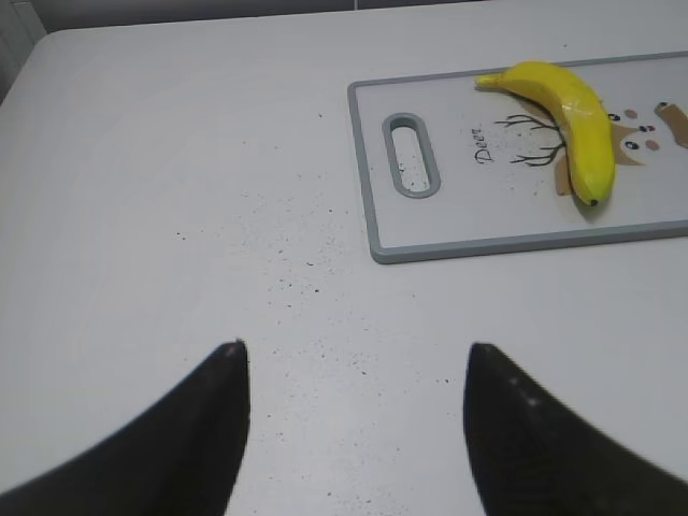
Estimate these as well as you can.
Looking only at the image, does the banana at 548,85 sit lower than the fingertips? No
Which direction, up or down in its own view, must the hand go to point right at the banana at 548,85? Up
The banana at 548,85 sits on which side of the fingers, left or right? Right
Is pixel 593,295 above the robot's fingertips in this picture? Yes
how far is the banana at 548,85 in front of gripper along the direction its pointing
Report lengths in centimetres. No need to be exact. 39 cm
